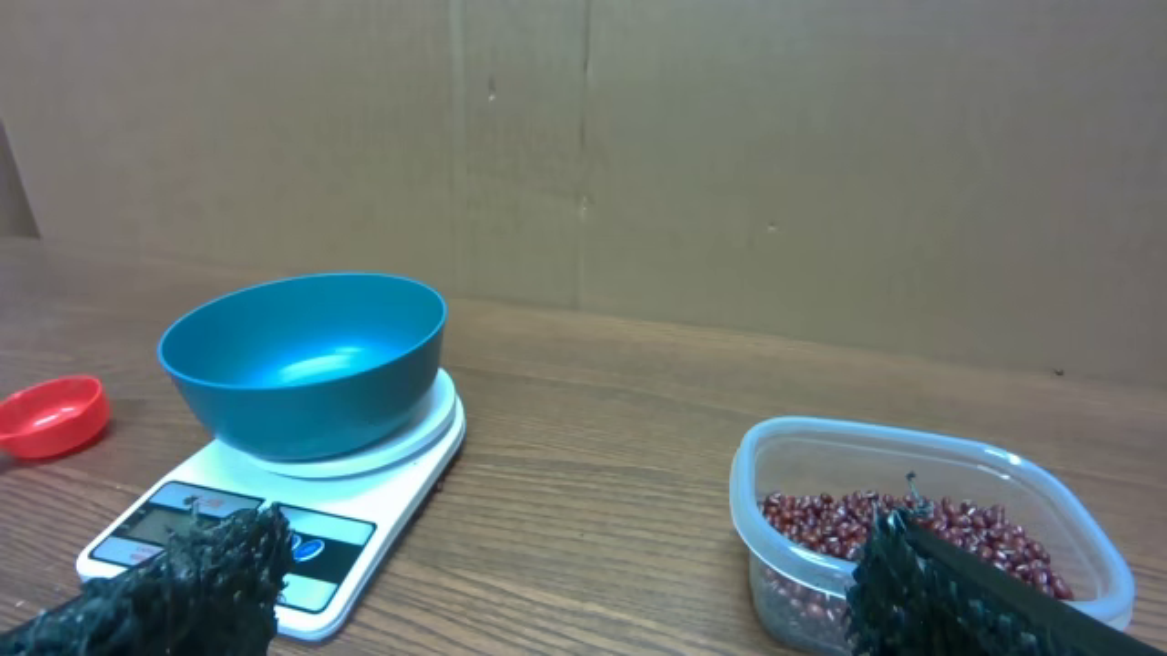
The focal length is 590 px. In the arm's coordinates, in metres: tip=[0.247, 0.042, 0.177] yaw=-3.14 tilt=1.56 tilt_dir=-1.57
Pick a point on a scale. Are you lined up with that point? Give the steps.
Scale: at (351, 498)
Going straight down, the gripper lands: below the picture
Gap right in the picture ≈ -0.127 m
Gap up in the picture ≈ 0.193 m
Picture right, in the arm's axes = (cos(yaw), sin(yaw)) = (cos(-3.14), sin(-3.14)) = (-1.000, -0.002)
Picture up, in the arm's axes = (-sin(yaw), cos(yaw)) = (0.002, -1.000)
Move = gap right × picture right + gap up × picture up = -0.127 × (-1.000, -0.002) + 0.193 × (0.002, -1.000) = (0.127, -0.193) m
Goal = tip + move = (0.247, 0.042) + (0.127, -0.193) = (0.374, -0.151) m
Length of the move = √(0.127² + (-0.193)²) = 0.231 m
Lined up (within 0.02 m)? 0.231 ≥ 0.02, so no
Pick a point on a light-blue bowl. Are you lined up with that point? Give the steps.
Light-blue bowl: at (301, 358)
Going straight down, the gripper lands: below the picture
Gap right in the picture ≈ -0.204 m
Gap up in the picture ≈ 0.312 m
Picture right, in the arm's axes = (cos(yaw), sin(yaw)) = (cos(-3.14), sin(-3.14)) = (-1.000, -0.002)
Picture up, in the arm's axes = (-sin(yaw), cos(yaw)) = (0.002, -1.000)
Move = gap right × picture right + gap up × picture up = -0.204 × (-1.000, -0.002) + 0.312 × (0.002, -1.000) = (0.205, -0.312) m
Goal = tip + move = (0.247, 0.042) + (0.205, -0.312) = (0.452, -0.270) m
Length of the move = √(0.205² + (-0.312)²) = 0.373 m
Lined up (within 0.02 m)? 0.373 ≥ 0.02, so no
